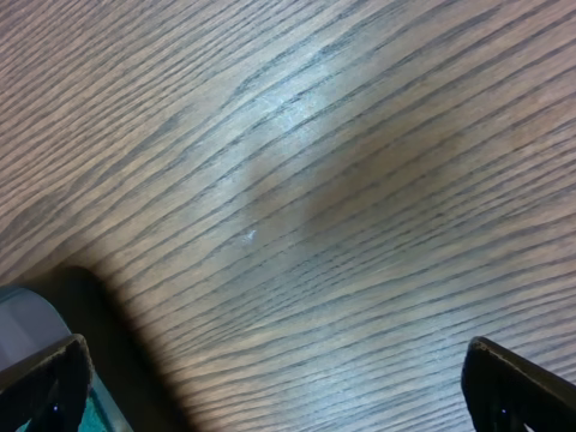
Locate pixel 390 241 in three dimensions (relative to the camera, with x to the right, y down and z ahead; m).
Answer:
(0.051, 0.013, 0.195)

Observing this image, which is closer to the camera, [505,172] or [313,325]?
[505,172]

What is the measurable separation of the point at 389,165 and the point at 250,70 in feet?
0.259

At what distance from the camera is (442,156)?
181 mm

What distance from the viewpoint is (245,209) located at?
7.83 inches

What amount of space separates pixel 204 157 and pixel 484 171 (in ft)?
0.436

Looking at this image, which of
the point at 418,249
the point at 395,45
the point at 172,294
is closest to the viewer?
the point at 395,45

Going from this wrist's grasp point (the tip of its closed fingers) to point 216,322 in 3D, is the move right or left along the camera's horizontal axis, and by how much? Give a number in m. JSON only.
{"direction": "left", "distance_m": 0.037}

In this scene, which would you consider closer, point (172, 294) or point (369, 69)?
point (369, 69)

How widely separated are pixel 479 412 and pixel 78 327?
179 millimetres

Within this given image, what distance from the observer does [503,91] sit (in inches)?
6.75

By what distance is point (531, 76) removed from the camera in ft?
0.554

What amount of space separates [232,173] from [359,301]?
0.307 ft

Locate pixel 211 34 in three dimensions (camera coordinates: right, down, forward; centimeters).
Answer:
(-3.5, -8.4, 17.9)

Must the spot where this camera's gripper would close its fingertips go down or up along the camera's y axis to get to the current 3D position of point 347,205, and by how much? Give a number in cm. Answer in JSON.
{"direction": "up", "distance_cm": 3.9}

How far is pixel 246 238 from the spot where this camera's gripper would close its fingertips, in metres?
0.112

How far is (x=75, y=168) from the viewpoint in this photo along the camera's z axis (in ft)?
0.669

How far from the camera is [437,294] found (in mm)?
199

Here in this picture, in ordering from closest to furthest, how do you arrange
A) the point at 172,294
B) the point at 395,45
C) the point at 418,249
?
the point at 395,45
the point at 418,249
the point at 172,294

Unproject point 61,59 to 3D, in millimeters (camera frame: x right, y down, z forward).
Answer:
(-113, -78, 189)

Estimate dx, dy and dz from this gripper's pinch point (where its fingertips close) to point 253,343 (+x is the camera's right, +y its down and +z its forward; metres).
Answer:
(-0.016, 0.038, 0.124)

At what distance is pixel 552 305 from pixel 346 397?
0.383 feet

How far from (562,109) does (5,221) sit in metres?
0.290

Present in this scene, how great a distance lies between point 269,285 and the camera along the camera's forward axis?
8.20 inches

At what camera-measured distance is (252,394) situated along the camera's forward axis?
0.748ft

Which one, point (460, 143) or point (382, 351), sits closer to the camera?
point (460, 143)

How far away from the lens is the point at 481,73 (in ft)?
0.560
